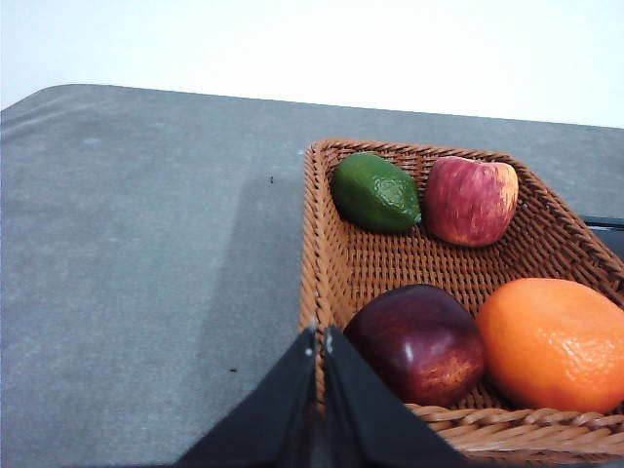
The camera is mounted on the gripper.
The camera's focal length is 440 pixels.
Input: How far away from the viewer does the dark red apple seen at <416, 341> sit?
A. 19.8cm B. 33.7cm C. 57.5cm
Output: A
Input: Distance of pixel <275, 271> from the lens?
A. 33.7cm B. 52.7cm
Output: A
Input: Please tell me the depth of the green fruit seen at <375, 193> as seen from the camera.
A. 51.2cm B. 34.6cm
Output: B
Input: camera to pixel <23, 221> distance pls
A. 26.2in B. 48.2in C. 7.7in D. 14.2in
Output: D
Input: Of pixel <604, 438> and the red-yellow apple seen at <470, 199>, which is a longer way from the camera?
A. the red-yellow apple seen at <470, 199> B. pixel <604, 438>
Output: A
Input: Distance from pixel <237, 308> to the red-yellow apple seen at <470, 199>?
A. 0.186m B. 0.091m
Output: A
